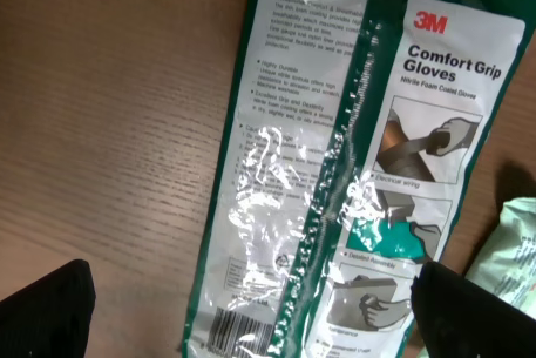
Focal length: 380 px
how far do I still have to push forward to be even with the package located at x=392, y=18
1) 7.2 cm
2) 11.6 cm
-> 2
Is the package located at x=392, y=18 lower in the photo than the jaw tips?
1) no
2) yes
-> 1
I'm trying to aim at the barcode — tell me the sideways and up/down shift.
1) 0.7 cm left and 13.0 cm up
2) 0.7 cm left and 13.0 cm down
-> 2
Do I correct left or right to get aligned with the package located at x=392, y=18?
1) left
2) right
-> 2
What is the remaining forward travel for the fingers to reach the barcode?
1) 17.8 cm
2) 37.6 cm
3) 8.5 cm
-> 3
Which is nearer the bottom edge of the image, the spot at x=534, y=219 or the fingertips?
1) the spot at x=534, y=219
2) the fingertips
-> 2
